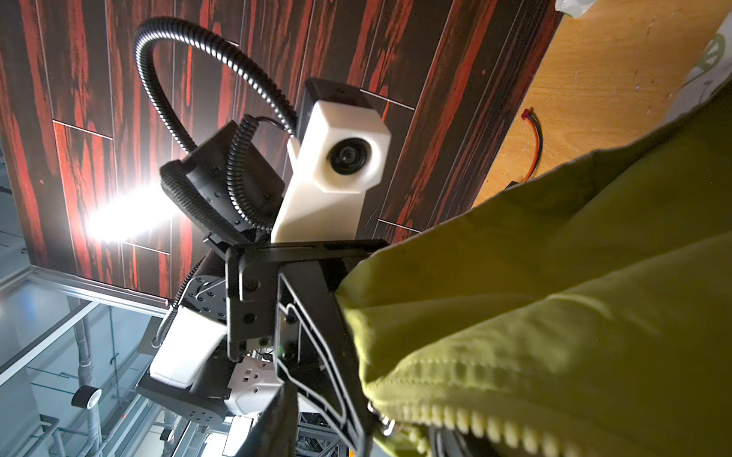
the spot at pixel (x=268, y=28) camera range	0.502 m
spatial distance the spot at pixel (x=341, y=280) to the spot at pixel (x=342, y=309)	0.021 m
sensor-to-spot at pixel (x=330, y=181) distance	0.133 m
